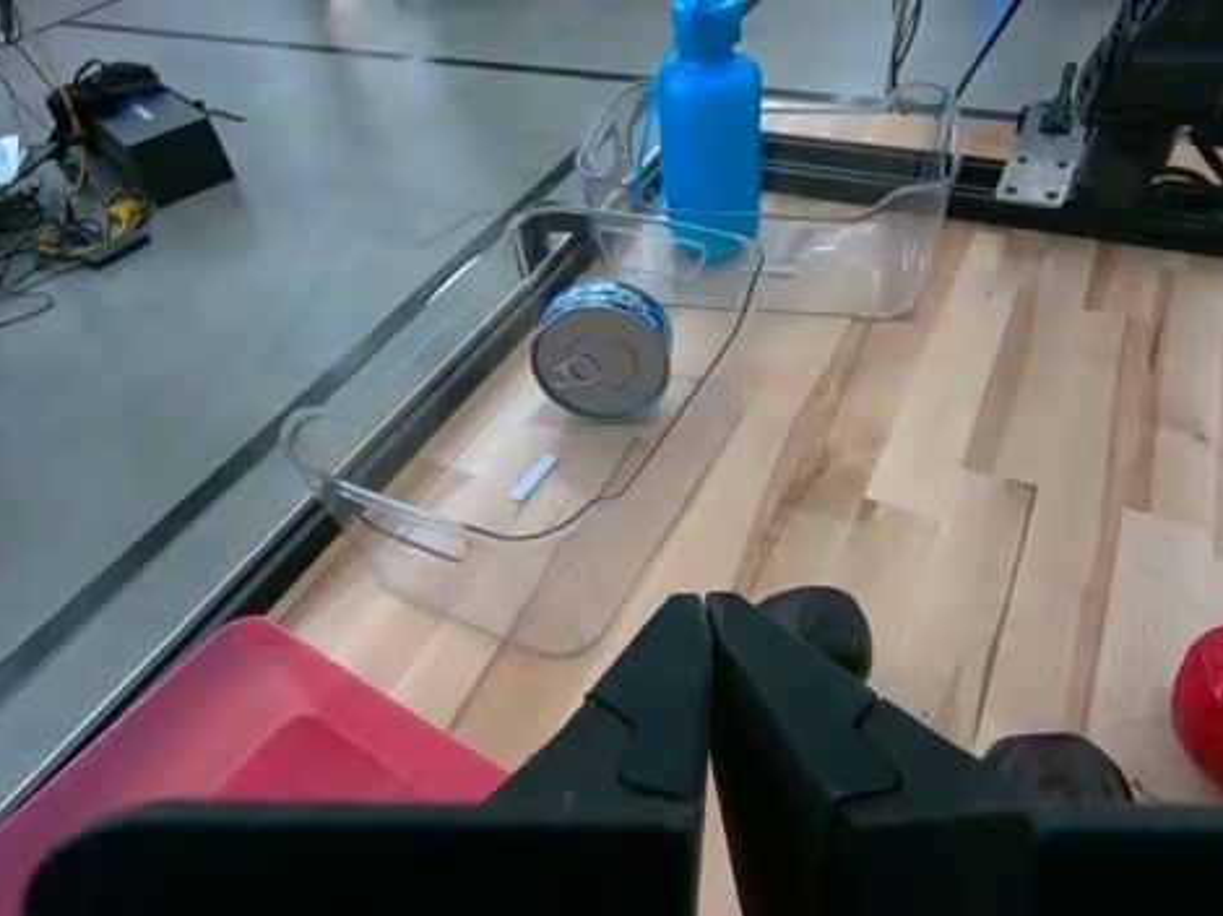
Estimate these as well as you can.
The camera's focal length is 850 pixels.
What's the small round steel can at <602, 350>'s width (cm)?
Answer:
8.4 centimetres.
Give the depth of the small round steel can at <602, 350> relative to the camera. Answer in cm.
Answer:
50.8 centimetres.
